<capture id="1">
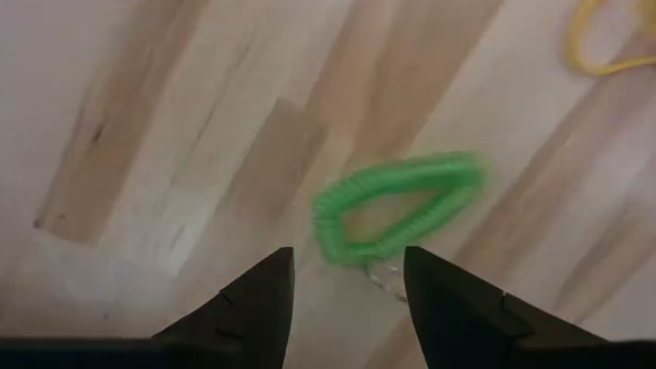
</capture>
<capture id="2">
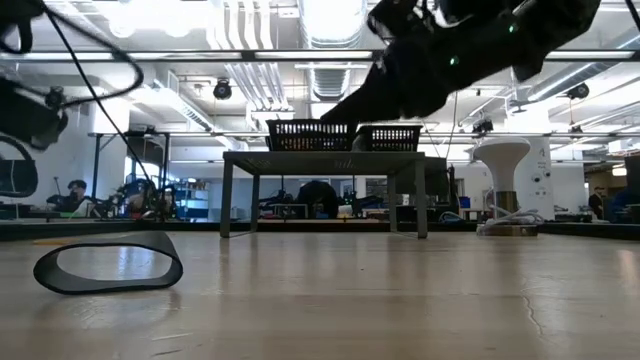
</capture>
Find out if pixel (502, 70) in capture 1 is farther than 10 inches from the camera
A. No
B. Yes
A. No
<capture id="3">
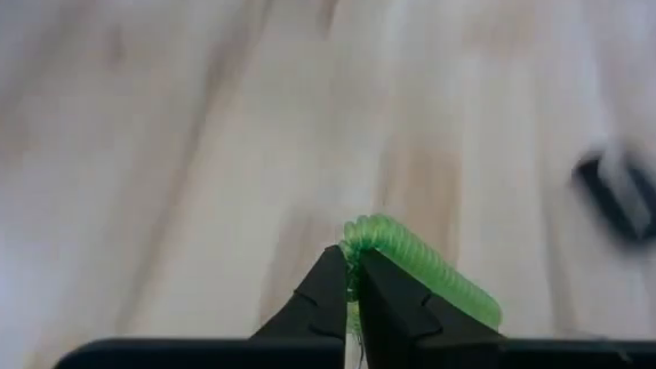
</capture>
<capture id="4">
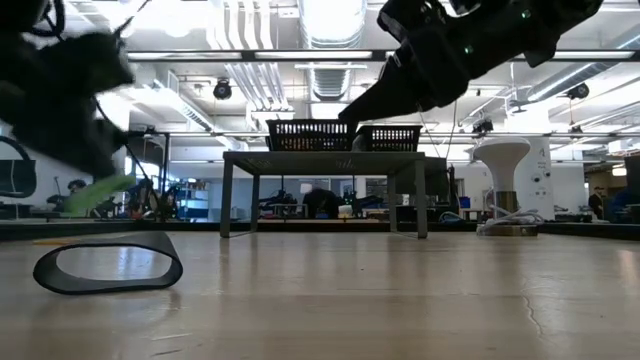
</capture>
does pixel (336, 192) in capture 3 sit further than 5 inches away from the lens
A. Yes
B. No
A. Yes
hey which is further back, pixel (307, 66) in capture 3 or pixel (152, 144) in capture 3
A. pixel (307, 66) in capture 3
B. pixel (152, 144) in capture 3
A. pixel (307, 66) in capture 3
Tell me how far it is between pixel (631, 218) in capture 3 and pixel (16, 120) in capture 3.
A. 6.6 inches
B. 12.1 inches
B. 12.1 inches
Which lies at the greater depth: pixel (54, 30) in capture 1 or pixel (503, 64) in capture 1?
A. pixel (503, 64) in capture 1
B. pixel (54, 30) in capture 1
A. pixel (503, 64) in capture 1
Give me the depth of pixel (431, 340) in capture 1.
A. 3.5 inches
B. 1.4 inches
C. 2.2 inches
A. 3.5 inches
